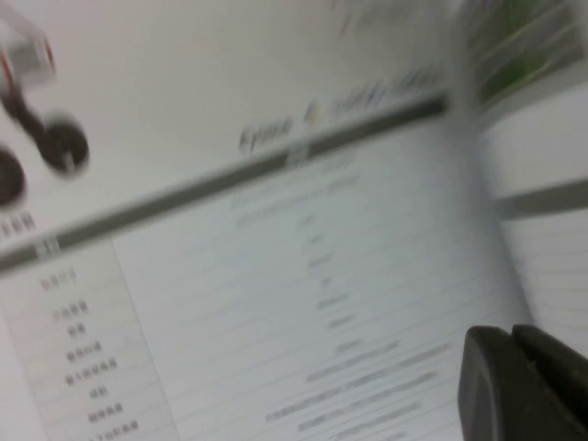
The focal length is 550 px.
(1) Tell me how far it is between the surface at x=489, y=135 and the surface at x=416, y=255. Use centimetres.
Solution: 6.7 centimetres
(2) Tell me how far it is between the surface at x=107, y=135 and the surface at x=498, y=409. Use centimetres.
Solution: 18.5 centimetres
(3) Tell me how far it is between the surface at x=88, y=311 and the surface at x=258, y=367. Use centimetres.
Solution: 7.1 centimetres
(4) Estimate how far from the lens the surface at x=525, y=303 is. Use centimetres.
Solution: 24.8 centimetres
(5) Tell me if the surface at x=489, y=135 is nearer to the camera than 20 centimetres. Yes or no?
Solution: No
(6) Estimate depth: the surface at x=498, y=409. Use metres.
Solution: 0.080 metres
